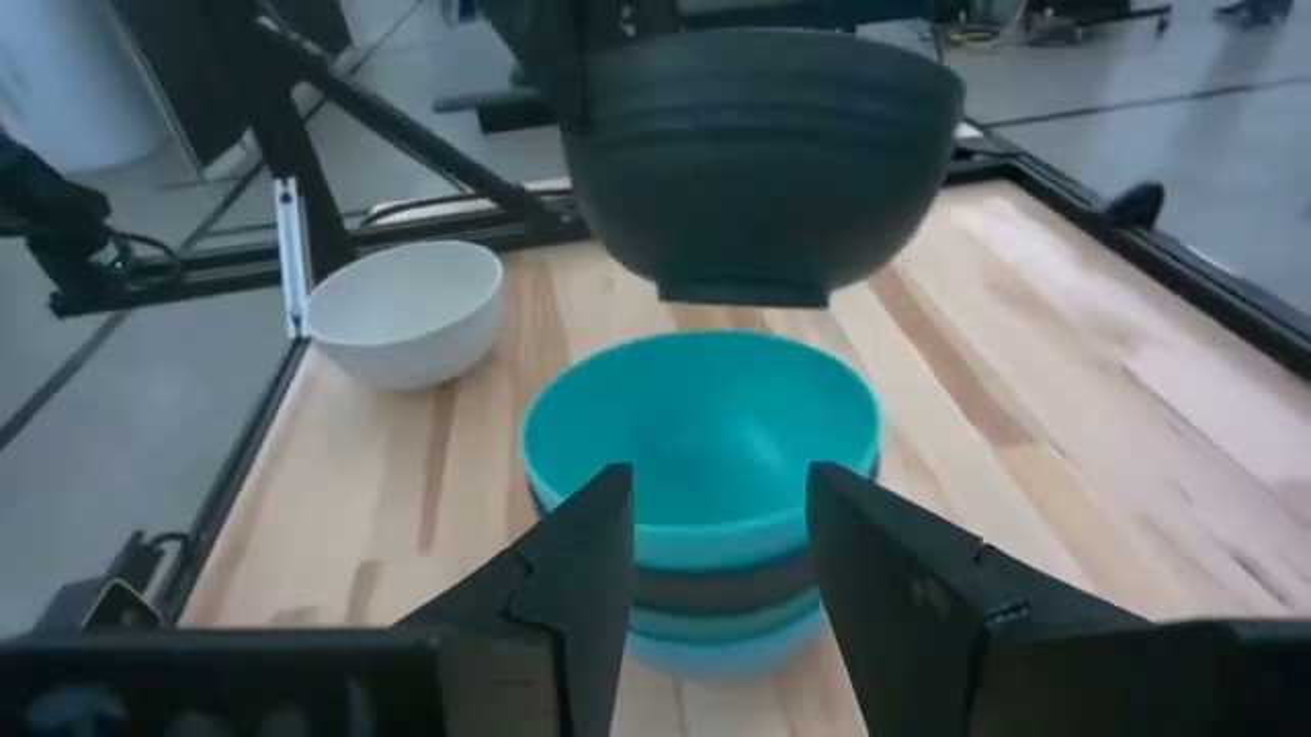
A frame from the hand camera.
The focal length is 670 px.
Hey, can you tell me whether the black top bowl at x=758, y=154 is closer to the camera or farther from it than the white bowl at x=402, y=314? closer
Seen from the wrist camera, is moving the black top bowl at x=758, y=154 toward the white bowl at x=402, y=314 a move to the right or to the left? left
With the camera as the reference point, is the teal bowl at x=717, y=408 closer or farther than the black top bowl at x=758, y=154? farther
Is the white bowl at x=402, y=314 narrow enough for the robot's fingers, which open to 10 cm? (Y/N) N
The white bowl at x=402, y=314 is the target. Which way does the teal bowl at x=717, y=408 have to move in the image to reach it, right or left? left
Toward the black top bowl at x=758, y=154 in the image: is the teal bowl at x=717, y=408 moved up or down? up
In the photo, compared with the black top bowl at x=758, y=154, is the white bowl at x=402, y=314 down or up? down
